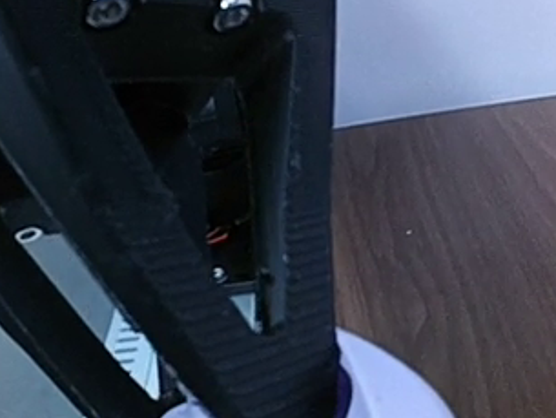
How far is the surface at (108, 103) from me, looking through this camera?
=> 0.072 meters.
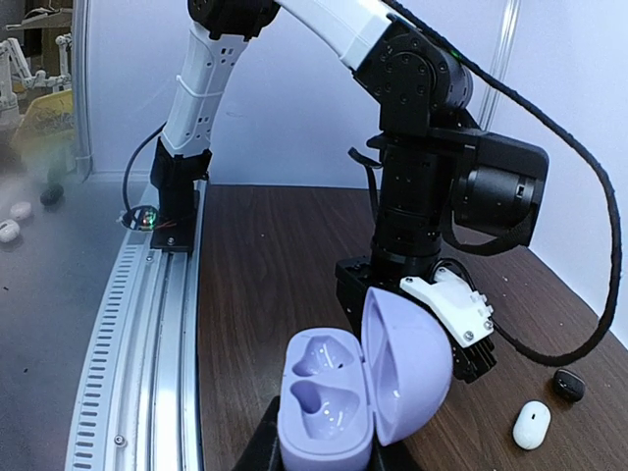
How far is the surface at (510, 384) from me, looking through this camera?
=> 0.348 meters.
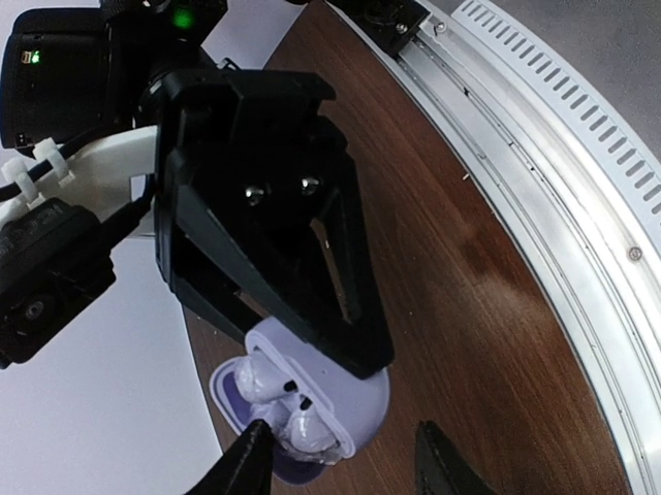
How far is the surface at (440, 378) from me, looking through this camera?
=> 0.297 meters.
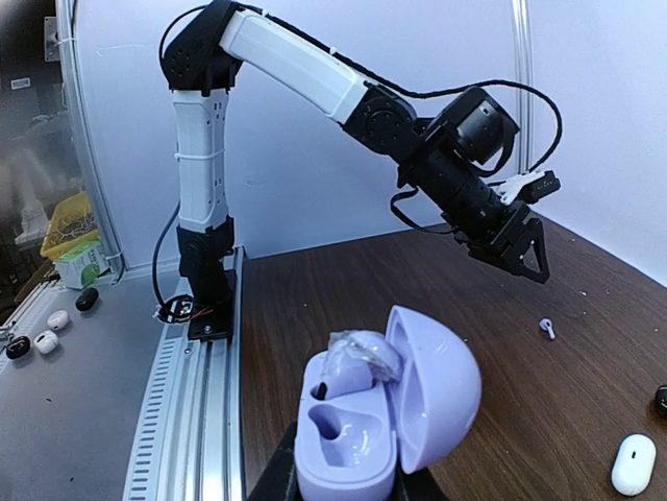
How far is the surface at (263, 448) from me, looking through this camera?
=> 0.311 meters.
